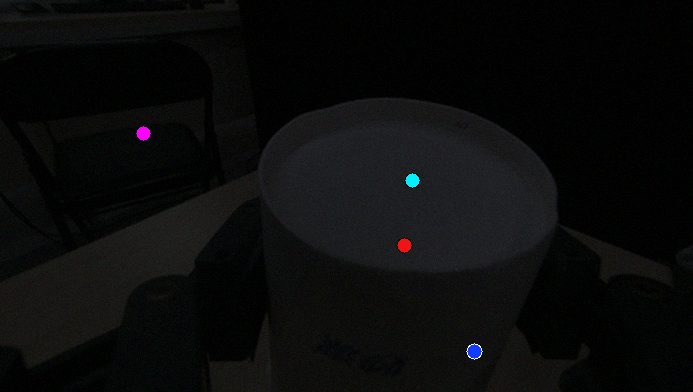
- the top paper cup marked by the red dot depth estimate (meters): 0.060
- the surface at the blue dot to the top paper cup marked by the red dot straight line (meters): 0.026
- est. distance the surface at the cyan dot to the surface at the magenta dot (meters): 1.295
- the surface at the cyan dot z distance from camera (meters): 0.074
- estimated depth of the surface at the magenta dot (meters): 1.155
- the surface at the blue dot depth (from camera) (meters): 0.066
